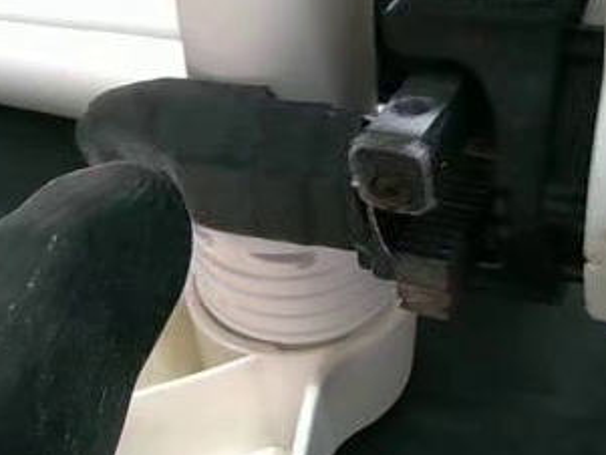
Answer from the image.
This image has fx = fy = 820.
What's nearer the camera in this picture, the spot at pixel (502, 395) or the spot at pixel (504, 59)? The spot at pixel (504, 59).
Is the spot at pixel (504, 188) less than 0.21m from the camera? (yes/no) Yes.
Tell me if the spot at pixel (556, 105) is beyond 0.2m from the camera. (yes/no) No.
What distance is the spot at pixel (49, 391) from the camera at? 0.068m.
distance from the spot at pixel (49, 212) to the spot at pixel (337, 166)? 0.059m.
